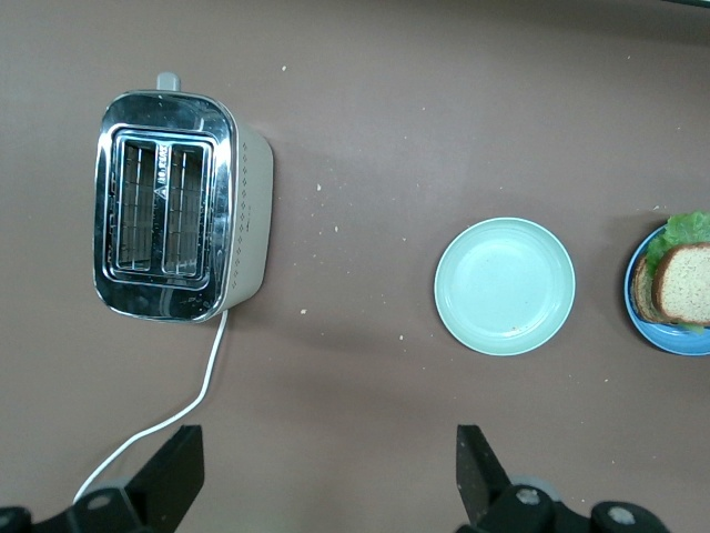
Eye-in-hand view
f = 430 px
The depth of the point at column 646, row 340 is 62.5 centimeters.
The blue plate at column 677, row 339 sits 61.1 centimeters from the camera.
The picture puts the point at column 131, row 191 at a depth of 46.1 centimeters.
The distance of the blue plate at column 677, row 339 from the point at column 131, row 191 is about 74.1 centimeters.
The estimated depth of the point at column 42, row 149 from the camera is 63.8 centimeters.
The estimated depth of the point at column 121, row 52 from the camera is 61.9 centimeters.
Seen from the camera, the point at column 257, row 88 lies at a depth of 61.6 centimeters.
